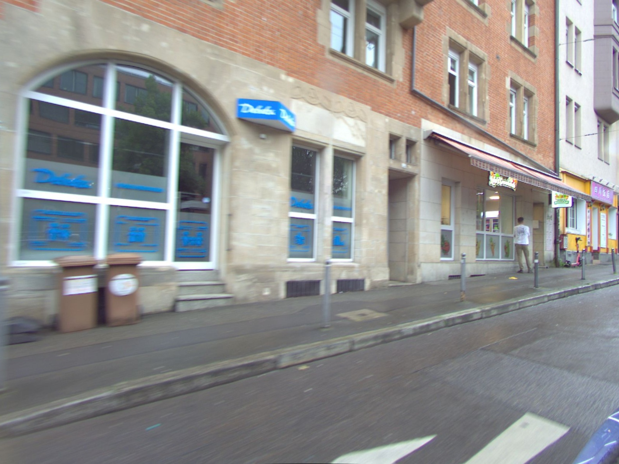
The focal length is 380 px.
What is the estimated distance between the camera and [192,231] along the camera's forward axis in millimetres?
6830

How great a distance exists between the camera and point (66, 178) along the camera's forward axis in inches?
212

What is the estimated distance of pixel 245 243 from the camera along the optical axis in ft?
22.4

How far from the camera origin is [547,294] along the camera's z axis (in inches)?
342

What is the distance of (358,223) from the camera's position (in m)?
8.78

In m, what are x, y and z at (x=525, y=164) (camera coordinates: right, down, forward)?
(7.50, -2.24, 13.24)

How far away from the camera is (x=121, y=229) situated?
5836 millimetres

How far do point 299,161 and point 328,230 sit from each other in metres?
4.05

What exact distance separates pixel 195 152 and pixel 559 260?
574 inches

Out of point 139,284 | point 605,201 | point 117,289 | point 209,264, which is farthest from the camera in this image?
point 605,201

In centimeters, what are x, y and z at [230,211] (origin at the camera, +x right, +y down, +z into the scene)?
(-139, -35, 680)

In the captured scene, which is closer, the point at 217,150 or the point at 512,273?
the point at 217,150

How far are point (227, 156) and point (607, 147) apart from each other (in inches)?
854

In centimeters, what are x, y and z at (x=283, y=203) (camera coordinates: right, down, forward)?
(-49, -53, 731)

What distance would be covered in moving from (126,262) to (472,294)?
664cm

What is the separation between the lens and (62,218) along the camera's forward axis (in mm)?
5380

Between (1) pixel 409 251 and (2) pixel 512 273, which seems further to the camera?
(2) pixel 512 273

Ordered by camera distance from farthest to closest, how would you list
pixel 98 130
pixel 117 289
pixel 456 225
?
1. pixel 456 225
2. pixel 98 130
3. pixel 117 289

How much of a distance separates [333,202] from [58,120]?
7044 mm

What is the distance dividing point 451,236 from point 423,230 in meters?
1.79

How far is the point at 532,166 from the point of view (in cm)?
1397

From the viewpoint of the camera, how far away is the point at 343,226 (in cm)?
862
